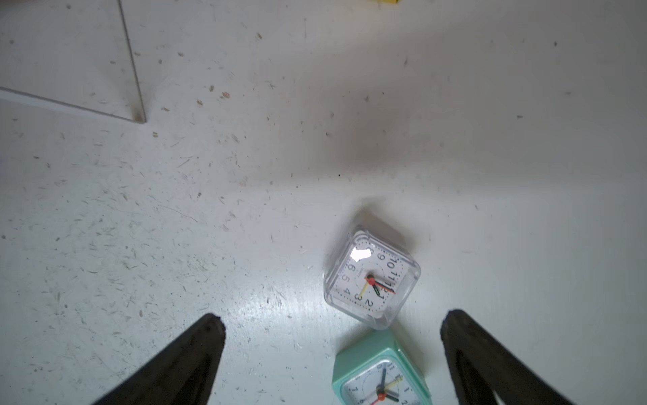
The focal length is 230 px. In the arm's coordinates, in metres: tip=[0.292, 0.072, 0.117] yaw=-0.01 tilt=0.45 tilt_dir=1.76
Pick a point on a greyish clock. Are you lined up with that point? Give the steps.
Greyish clock: at (372, 276)
Going straight down, the gripper lands at: (339, 264)
Offset right in the image ≈ 0.026 m
Offset up in the image ≈ -0.010 m
Image right, in the arm's axes = (cos(yaw), sin(yaw)) = (cos(-0.01), sin(-0.01)) = (1.000, -0.010)
Image up, in the arm's axes = (-sin(yaw), cos(yaw)) = (0.010, 1.000)
Move = offset right × image right + offset up × image up = 0.026 × (1.000, -0.010) + (-0.010) × (0.010, 1.000) = (0.026, -0.010) m
Target = tip + move = (0.292, 0.072) + (0.026, -0.010) = (0.318, 0.062) m
Distance to move = √(0.026² + (-0.010)²) = 0.028 m
Lined up (within 0.02 m)? 0.028 ≥ 0.02, so no
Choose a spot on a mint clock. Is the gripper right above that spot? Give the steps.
Mint clock: at (381, 372)
Going straight down, the gripper lands at: (339, 264)
Offset right in the image ≈ 0.035 m
Offset up in the image ≈ -0.086 m
Image right, in the arm's axes = (cos(yaw), sin(yaw)) = (cos(-0.01), sin(-0.01)) = (1.000, -0.010)
Image up, in the arm's axes = (-sin(yaw), cos(yaw)) = (0.010, 1.000)
Move = offset right × image right + offset up × image up = 0.035 × (1.000, -0.010) + (-0.086) × (0.010, 1.000) = (0.034, -0.086) m
Target = tip + move = (0.292, 0.072) + (0.034, -0.086) = (0.326, -0.014) m
Distance to move = √(0.034² + (-0.086)²) = 0.092 m
Lined up (within 0.02 m)? 0.092 ≥ 0.02, so no
